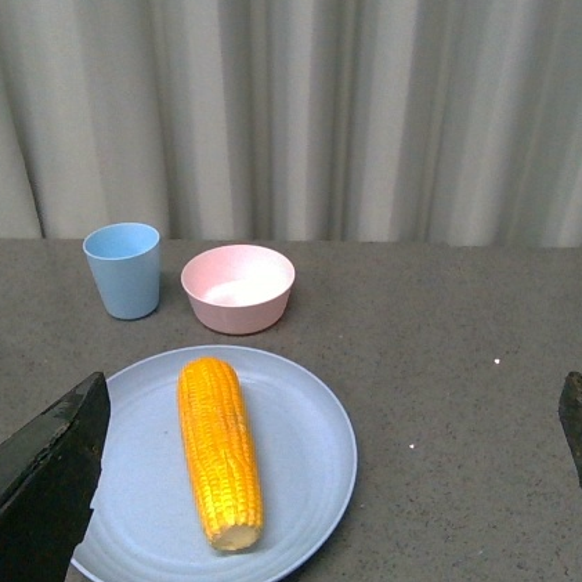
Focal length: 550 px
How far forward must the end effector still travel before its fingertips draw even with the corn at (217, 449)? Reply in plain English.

The remaining forward travel before the fingers are even with the corn at (217, 449) is 18.6 centimeters.

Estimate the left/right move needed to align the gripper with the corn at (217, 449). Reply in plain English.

Measured sideways from the fingers, the position of the corn at (217, 449) is 5.1 centimeters to the left.

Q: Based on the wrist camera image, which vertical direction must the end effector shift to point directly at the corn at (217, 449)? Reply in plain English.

In image space, the end effector points at the corn at (217, 449) after moving down.

